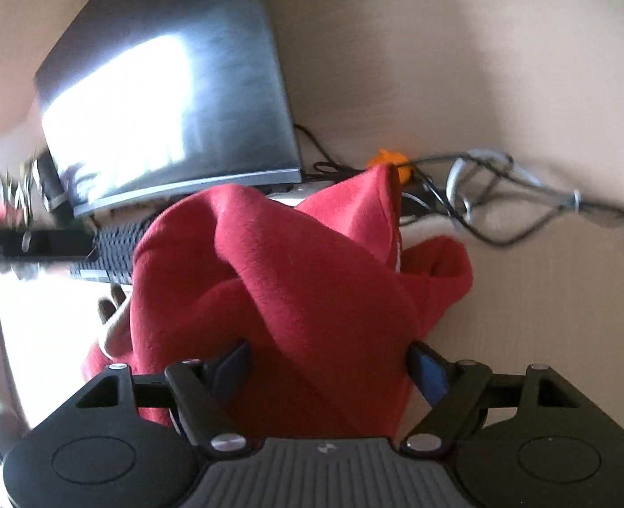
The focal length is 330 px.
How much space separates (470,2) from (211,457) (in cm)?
40.7

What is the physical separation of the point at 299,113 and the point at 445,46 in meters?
0.225

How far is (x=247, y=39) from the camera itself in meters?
0.314

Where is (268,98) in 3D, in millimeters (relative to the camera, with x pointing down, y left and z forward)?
(-172, 50, 343)

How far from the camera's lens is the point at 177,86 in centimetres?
39.3

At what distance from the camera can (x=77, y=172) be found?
1.978 ft

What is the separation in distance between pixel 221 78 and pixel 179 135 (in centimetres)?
12.5

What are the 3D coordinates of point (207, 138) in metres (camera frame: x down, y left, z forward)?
(-0.157, 0.142, 0.420)

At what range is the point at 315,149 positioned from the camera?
18.44 inches

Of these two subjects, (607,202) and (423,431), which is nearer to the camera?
(423,431)

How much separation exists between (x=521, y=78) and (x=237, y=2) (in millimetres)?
321

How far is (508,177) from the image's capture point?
32.9 cm

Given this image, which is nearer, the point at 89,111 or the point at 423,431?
the point at 423,431

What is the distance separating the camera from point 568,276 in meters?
0.231

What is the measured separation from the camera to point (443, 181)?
366mm

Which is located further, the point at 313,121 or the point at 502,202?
the point at 313,121

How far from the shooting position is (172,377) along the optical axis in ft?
0.276

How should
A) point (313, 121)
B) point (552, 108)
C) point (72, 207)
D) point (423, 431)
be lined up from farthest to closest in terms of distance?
point (72, 207) → point (313, 121) → point (552, 108) → point (423, 431)

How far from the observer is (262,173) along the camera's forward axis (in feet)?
1.310

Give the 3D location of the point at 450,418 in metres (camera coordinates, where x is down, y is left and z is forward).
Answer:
(0.035, -0.030, 0.061)

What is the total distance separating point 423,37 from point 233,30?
0.703 feet

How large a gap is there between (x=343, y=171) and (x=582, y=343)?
1.183 feet

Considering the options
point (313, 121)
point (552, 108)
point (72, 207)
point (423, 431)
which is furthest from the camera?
point (72, 207)
